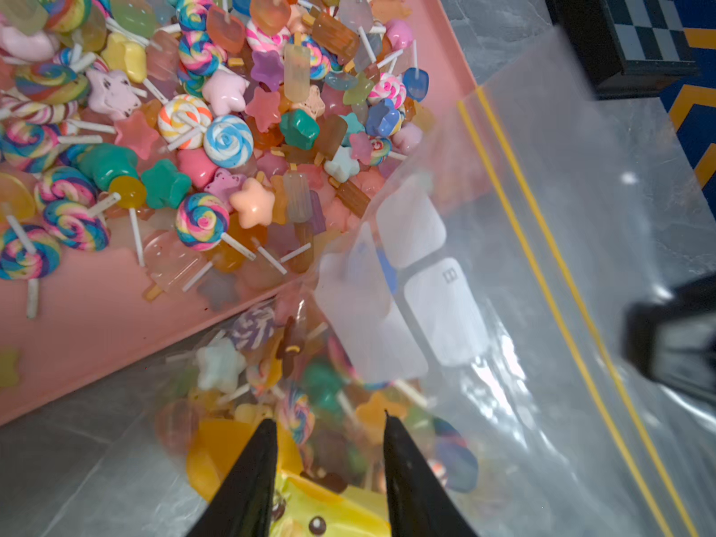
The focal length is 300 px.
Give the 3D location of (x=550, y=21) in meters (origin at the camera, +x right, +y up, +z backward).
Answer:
(0.204, 0.247, -0.338)

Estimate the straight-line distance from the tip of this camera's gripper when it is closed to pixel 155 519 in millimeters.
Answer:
115

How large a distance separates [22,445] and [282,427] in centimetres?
11.5

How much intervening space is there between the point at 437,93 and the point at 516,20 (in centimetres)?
15.3

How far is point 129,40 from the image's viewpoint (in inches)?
5.76

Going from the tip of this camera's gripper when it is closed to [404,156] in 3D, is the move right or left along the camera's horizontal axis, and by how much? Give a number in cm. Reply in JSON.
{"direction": "right", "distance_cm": 3.9}

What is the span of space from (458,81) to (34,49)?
27.2 centimetres

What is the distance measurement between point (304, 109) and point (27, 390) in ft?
0.61

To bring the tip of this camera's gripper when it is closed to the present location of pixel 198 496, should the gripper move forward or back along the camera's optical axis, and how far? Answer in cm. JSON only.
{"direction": "forward", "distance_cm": 4.8}

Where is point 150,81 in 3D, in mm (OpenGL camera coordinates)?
(-113, 95, -153)

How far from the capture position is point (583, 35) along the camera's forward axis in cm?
32.1

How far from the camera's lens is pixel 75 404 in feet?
0.42

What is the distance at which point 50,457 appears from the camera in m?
0.12

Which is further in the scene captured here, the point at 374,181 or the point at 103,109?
the point at 374,181

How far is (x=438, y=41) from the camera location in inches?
10.07

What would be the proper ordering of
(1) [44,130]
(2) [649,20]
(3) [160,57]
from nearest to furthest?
(1) [44,130] < (3) [160,57] < (2) [649,20]

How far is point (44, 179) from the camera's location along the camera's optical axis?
12.5 centimetres

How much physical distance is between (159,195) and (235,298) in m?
0.06

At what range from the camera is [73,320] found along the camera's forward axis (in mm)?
130

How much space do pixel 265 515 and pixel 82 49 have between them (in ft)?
0.66

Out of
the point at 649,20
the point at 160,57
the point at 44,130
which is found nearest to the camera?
the point at 44,130

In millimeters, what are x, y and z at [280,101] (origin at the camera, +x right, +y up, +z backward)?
(-45, 89, -167)

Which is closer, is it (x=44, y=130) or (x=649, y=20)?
(x=44, y=130)

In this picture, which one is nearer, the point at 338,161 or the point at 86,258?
the point at 86,258

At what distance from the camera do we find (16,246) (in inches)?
4.70

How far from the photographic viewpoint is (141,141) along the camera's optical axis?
0.460 ft

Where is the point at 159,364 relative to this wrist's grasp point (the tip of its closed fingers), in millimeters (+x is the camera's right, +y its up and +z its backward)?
(-93, 3, -49)
